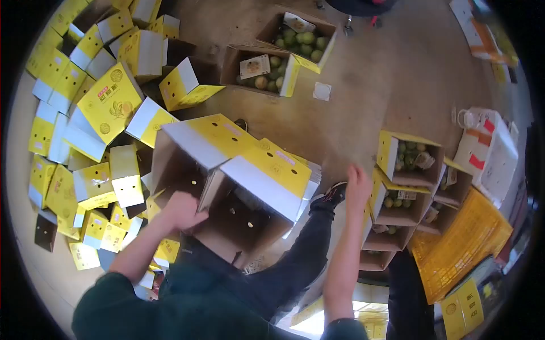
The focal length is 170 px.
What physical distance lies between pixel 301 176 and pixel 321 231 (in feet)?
1.262

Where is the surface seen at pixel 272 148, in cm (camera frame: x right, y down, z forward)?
(-0.4, -5.4, 51.0)

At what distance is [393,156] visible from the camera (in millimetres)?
601

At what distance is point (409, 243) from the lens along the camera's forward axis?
0.805 metres

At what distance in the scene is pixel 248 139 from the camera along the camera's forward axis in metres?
0.508

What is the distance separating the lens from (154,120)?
611 mm

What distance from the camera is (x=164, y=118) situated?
0.641m

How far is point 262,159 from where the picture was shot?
0.428 meters

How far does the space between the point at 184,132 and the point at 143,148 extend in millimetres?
688

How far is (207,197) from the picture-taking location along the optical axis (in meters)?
0.368

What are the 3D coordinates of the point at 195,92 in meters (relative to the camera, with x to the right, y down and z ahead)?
(-0.392, -0.372, 0.750)

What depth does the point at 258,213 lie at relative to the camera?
0.638 meters

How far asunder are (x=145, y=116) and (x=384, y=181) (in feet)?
3.562

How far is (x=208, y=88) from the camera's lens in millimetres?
796

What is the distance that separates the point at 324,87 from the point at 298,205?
0.684m

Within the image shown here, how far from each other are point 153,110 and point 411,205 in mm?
1312

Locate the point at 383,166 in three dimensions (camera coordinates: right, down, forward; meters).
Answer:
(0.518, -0.003, 0.703)

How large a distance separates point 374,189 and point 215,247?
77.7 centimetres
